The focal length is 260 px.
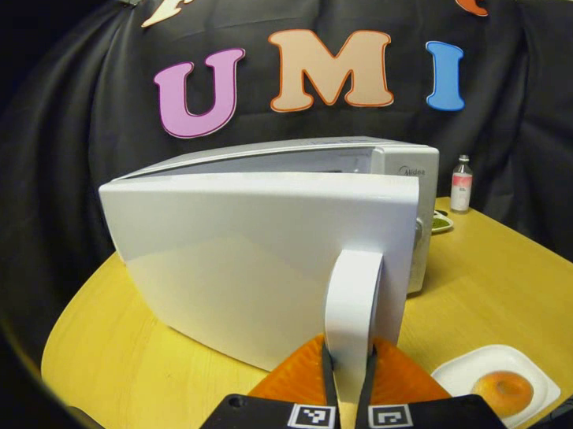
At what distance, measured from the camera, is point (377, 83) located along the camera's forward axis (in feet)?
1.897

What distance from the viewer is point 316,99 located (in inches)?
24.03

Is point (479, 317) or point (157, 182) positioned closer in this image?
point (157, 182)

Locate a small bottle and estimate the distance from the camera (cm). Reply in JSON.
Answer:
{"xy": [460, 183], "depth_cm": 53.3}

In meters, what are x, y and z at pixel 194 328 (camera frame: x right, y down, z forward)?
(-0.114, 0.140, 0.247)

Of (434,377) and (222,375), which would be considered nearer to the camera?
(434,377)

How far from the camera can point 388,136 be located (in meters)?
0.634

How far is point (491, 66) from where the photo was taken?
0.461m

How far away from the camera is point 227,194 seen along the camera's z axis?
0.138m

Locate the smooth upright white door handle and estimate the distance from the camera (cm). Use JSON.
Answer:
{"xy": [353, 311], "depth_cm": 9.6}

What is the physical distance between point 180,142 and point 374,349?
2.447 ft

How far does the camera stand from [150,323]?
1.073ft

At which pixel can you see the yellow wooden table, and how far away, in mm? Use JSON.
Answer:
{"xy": [519, 287], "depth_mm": 256}

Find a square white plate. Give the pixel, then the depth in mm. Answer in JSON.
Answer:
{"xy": [459, 372], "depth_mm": 163}

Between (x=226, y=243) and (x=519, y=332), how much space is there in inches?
14.09

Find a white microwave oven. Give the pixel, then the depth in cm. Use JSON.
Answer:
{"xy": [289, 201], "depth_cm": 12.2}

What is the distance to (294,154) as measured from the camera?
0.816ft

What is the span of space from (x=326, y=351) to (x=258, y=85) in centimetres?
69.3

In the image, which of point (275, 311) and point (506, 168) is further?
point (506, 168)

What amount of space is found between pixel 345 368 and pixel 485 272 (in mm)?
369

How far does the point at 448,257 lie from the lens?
38.8 cm

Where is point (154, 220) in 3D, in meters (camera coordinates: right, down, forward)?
(-0.106, 0.003, 0.181)
